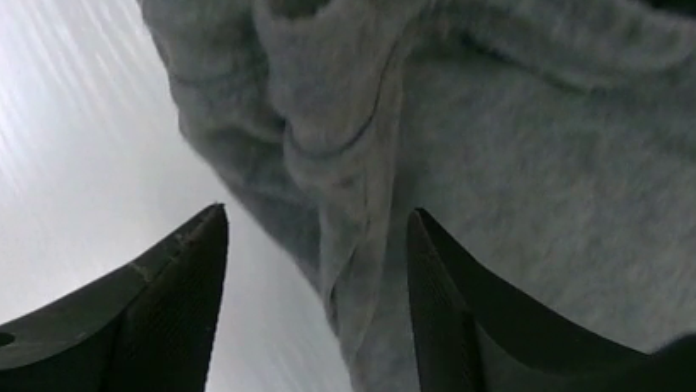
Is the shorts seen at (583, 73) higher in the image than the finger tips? yes
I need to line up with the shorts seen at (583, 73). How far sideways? right: 8.4 cm
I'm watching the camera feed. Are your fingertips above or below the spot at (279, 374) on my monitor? above
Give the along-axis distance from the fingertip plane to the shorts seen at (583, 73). 7.4 cm
